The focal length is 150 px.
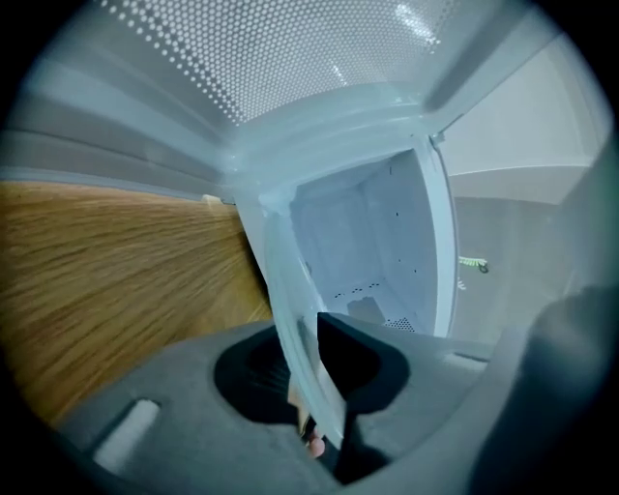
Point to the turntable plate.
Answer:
(286,290)

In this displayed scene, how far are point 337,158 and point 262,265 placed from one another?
130 mm

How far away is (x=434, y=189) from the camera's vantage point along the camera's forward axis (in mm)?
122

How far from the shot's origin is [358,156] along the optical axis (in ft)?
0.406

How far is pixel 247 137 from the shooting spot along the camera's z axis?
0.226ft

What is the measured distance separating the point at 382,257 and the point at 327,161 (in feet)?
1.041

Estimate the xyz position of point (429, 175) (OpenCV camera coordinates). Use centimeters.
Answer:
(12.8, -7.3, 11.9)

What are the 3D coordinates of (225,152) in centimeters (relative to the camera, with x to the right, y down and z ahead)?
(-4.9, -5.5, 7.1)

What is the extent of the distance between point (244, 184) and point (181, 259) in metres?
0.077

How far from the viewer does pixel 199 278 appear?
0.310ft

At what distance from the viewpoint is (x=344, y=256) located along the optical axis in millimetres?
402

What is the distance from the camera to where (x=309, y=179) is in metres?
0.145

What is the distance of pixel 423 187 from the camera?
12.8 centimetres

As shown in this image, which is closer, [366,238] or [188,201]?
[188,201]

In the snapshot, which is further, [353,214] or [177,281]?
[353,214]

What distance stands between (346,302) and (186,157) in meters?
0.395

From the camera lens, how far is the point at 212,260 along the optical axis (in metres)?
0.113

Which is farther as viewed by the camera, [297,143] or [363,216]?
[363,216]
